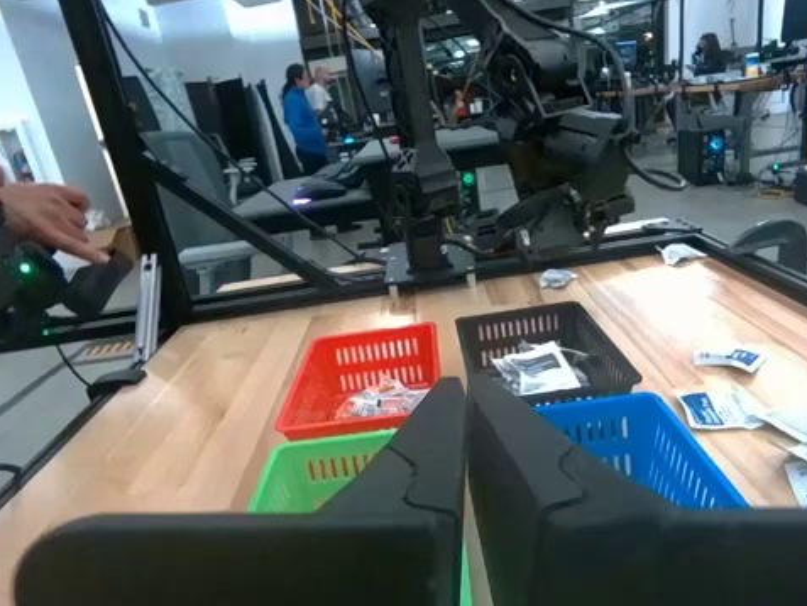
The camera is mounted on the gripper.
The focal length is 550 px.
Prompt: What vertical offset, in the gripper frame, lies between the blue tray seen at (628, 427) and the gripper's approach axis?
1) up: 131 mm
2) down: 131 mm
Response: 2)

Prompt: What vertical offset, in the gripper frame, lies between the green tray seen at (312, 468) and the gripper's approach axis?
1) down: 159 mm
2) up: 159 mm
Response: 1)

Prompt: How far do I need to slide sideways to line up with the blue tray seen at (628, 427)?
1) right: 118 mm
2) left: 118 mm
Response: 1)

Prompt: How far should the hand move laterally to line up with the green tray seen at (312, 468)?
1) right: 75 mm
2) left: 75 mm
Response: 2)

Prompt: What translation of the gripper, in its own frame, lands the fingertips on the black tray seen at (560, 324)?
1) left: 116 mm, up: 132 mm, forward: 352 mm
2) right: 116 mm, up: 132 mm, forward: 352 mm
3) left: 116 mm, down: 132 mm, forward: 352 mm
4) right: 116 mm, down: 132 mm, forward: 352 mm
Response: 4)

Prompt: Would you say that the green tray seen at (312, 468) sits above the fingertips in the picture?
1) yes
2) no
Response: 2)

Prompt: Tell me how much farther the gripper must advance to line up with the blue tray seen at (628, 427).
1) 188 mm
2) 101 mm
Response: 1)

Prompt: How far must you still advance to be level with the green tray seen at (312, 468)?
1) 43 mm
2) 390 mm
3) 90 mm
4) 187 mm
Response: 4)

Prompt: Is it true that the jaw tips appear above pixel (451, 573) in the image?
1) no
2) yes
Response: 2)

